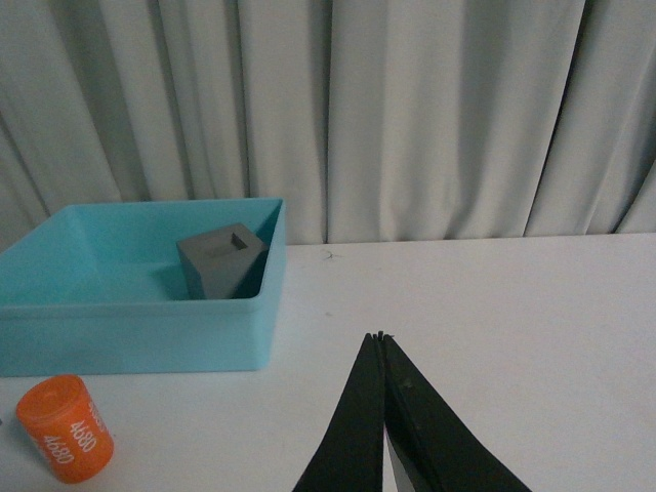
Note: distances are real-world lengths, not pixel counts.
(1) What is the Euclidean distance between point <270, 117> and point <119, 451>?
Solution: It comes to 41.9 cm.
(2) So how far away from us is point <270, 117> in this picture?
Solution: 54.8 cm or so.
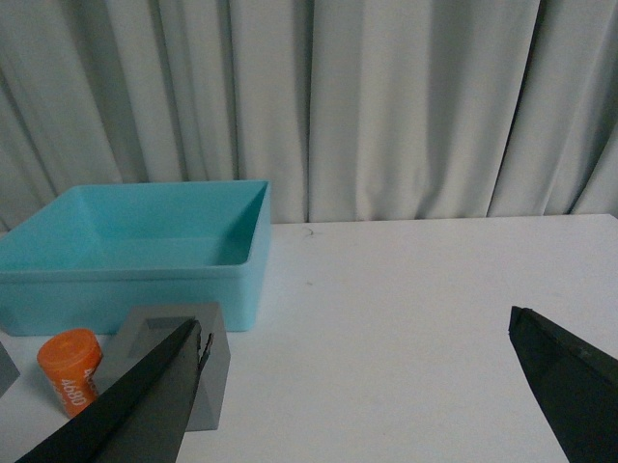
(3) What is the Euclidean distance between point <460, 386> and point <408, 199>?
Solution: It comes to 36.5 cm.
(4) So how far away from us is point <76, 145> in this picture?
Solution: 60.0 cm or so.
